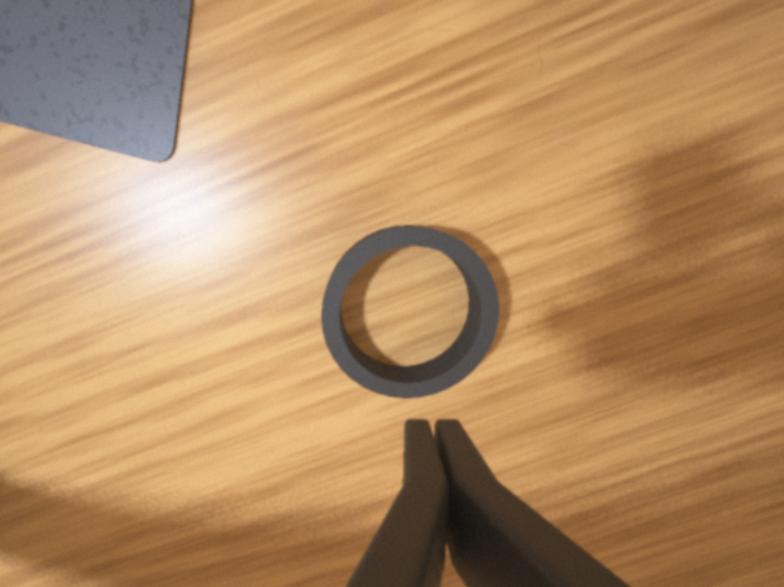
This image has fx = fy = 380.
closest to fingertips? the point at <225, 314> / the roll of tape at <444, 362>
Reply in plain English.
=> From the fingertips, the nearer of the point at <225, 314> and the roll of tape is the roll of tape.
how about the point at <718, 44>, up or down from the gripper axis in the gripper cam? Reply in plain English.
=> To be aimed dead at the point at <718, 44>, I should move in my camera view up.
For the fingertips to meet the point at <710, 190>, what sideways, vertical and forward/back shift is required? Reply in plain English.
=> In gripper coordinates, the offset from the fingertips to the point at <710, 190> is 17.7 cm to the right, 7.3 cm up and 14.5 cm forward.
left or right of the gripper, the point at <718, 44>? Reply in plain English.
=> From the hand's current position, the point at <718, 44> is to the right.
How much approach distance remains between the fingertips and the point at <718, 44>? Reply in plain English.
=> For the fingertips to be even with the point at <718, 44>, the arm must advance 14.0 cm.
